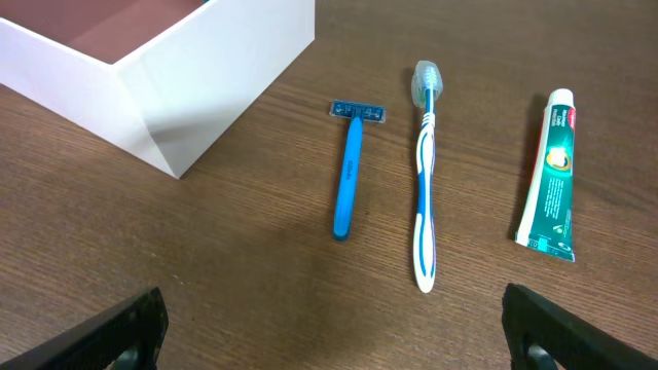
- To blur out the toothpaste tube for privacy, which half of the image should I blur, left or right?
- right
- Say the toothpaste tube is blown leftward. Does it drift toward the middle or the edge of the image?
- the middle
